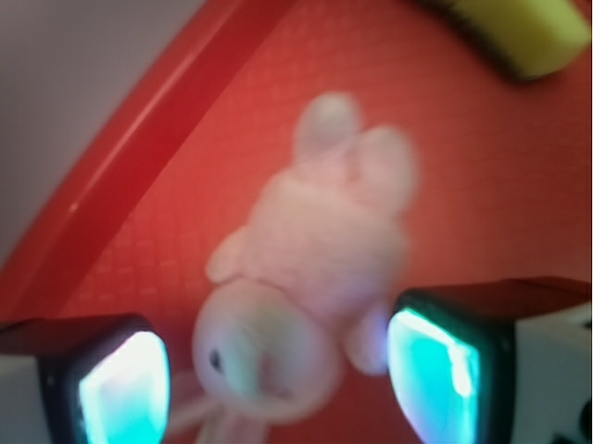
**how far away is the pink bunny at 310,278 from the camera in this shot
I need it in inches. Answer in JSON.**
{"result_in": 3.7}

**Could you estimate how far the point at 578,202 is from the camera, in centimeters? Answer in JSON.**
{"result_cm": 9.1}

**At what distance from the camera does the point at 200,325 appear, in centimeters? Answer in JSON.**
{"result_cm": 9.5}

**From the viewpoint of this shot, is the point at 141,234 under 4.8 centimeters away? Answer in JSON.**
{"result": false}

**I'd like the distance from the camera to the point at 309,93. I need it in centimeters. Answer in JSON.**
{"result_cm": 10.3}

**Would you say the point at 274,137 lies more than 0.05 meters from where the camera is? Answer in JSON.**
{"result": true}

